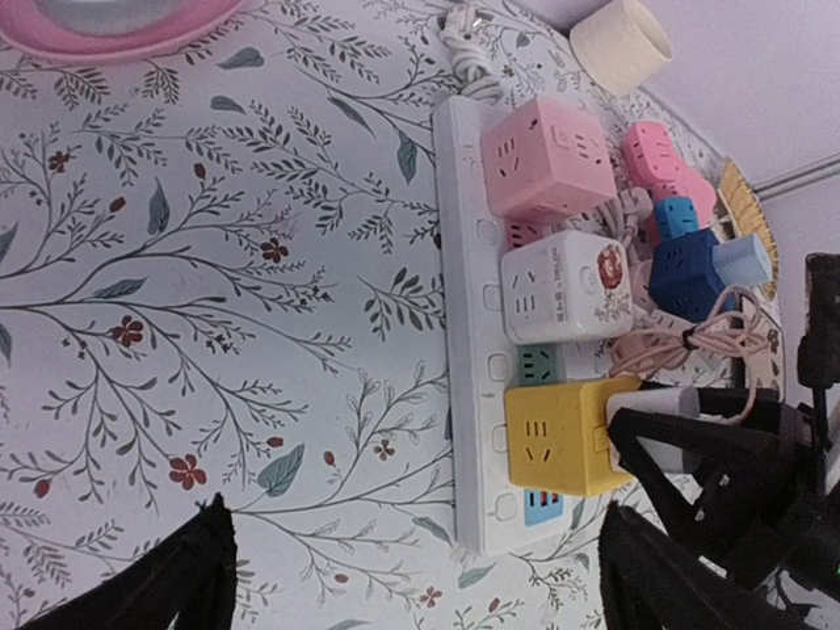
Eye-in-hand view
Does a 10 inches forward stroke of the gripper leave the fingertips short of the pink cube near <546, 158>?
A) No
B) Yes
A
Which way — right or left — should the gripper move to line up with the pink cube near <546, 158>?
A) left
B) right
B
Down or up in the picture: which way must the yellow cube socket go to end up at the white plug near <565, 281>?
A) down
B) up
B
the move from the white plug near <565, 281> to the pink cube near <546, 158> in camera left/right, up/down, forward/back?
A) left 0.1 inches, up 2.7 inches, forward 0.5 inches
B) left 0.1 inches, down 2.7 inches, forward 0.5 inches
A
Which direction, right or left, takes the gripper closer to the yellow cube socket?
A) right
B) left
A
